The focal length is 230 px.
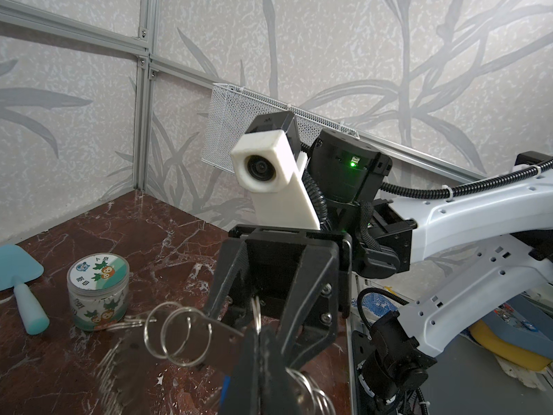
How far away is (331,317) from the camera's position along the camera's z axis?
162mm

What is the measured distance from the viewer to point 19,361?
0.987 feet

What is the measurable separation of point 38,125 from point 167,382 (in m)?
0.530

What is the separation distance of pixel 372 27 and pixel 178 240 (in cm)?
65.5

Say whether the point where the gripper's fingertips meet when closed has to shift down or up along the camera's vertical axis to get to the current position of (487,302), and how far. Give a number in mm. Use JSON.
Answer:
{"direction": "down", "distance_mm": 70}

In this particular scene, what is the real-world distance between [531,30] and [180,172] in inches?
34.25

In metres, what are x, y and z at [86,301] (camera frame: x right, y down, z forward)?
(-0.288, 0.133, 0.333)

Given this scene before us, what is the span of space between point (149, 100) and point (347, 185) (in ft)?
2.268

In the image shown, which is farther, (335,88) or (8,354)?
(335,88)

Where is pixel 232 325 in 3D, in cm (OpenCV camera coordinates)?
(-3.3, 8.0, 16.8)

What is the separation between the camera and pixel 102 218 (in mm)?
571

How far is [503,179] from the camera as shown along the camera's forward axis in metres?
0.289

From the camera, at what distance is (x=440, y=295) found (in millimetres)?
374

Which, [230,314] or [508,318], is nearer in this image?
[230,314]

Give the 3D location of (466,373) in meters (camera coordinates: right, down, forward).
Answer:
(0.434, 0.356, 0.572)

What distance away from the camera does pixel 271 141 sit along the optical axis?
0.457 ft

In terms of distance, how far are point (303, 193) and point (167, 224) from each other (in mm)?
580

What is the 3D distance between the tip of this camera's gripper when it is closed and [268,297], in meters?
0.098

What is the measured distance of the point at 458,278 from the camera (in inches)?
14.45

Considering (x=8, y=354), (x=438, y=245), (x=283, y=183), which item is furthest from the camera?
(x=8, y=354)

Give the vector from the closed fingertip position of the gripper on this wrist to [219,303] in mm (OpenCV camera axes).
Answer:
(-28, 6, 50)

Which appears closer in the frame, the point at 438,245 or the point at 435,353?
the point at 438,245

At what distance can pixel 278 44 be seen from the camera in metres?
0.569

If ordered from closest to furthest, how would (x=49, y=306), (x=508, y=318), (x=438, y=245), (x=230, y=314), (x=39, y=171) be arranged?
(x=230, y=314), (x=438, y=245), (x=49, y=306), (x=39, y=171), (x=508, y=318)

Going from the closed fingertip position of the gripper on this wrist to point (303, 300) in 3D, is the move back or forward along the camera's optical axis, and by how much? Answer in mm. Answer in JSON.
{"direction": "forward", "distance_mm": 40}

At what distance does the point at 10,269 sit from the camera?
376 mm

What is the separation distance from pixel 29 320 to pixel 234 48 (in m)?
0.653
